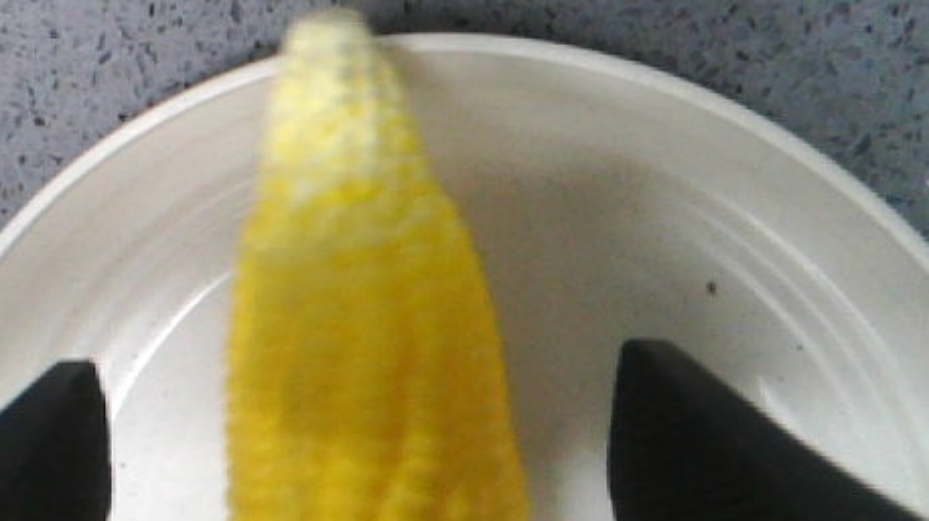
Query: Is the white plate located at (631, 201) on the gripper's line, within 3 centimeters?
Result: nope
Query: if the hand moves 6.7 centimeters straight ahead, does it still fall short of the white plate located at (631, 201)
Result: nope
